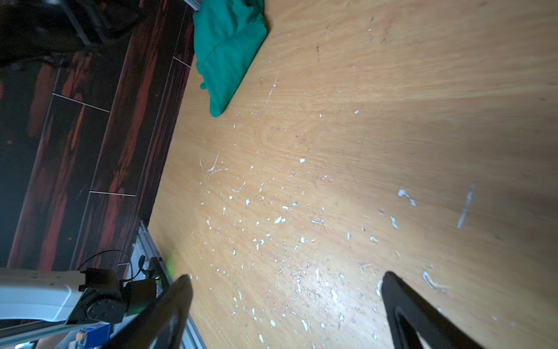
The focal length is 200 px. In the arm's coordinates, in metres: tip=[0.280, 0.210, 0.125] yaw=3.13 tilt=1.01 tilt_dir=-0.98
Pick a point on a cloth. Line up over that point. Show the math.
Cloth: at (229, 22)
Spot straight below the gripper: (364, 261)
Error right in the image ≈ -0.168 m
Error up in the image ≈ 0.364 m
Image right, in the arm's axes = (cos(yaw), sin(yaw)) = (cos(3.13), sin(3.13)) = (-1.000, 0.012)
Image up, in the arm's axes = (-sin(yaw), cos(yaw)) = (-0.012, -1.000)
Move = error right × image right + error up × image up = -0.168 × (-1.000, 0.012) + 0.364 × (-0.012, -1.000) = (0.164, -0.366) m
Goal = tip + move = (0.280, 0.210) + (0.164, -0.366) = (0.444, -0.156) m
Length of the move = √(0.164² + (-0.366)²) = 0.401 m
Lined up before moving (within 0.02 m)? 0.401 ≥ 0.02, so no
